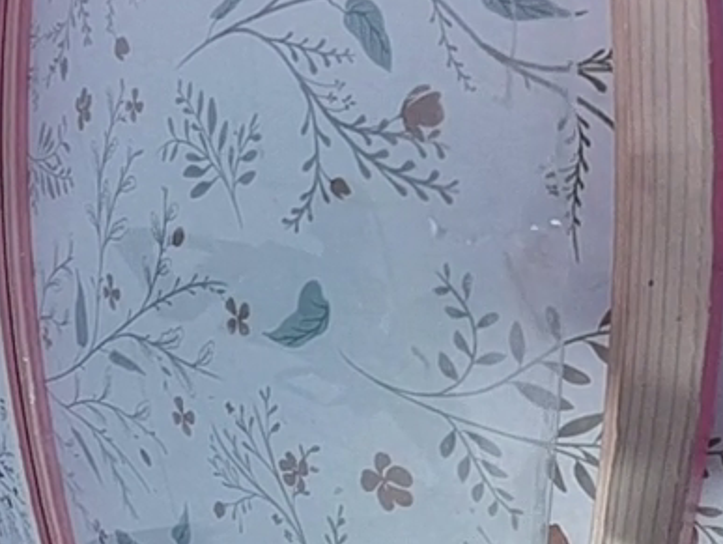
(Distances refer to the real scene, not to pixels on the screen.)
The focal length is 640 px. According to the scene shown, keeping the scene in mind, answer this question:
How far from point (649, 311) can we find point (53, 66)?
0.28m

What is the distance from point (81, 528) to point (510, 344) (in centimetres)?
29.0

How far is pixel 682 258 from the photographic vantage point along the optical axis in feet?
0.30

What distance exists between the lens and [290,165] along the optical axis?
17.0 centimetres

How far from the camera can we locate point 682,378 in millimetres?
93

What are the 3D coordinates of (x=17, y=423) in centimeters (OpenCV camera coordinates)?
(-19.0, 8.2, 31.0)

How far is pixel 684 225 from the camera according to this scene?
90 mm

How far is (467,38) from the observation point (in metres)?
0.13

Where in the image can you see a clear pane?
(354, 208)

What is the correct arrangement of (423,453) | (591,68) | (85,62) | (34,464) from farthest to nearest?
(34,464)
(85,62)
(423,453)
(591,68)

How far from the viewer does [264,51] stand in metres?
0.17

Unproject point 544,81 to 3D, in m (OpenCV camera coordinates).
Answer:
(0.036, -0.038, 0.120)

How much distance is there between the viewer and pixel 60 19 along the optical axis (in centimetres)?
26.1

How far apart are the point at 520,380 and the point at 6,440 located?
15.29 inches

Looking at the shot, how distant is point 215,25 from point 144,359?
12.6 cm

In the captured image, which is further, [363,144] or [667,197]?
[363,144]

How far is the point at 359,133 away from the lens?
0.15m

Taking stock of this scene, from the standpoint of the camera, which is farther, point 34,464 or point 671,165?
point 34,464
